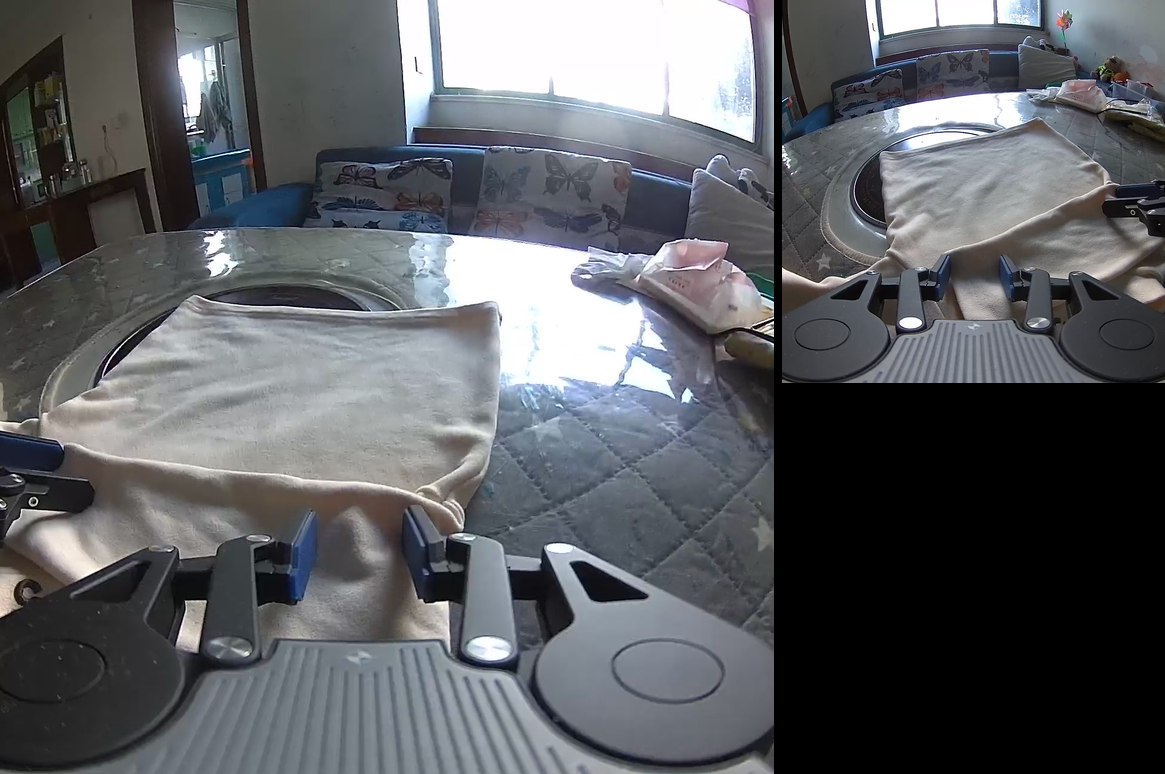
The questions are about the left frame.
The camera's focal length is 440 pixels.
Query: Please verify whether the lens is less than 40 cm from the table seen at (626, 476).
Result: yep
Query: Estimate depth: pixel (539, 269). Answer in cm.
Result: about 46.1 cm
Query: What depth does the camera see pixel (139, 288) at? Answer in cm.
Result: about 48.1 cm
Query: Camera-wise, pixel (324, 347) or pixel (594, 381), which is closer?
Result: pixel (594, 381)
